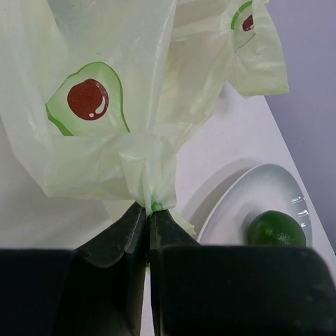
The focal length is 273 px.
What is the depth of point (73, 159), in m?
0.14
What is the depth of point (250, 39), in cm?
30.2
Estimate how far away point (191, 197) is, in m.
0.32
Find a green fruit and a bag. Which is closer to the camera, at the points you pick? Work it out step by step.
Green fruit: at (277, 228), depth ≈ 33.0 cm
Bag: at (115, 91), depth ≈ 16.6 cm
Compare the depths: 16.6 < 33.0
Closer to the camera: bag
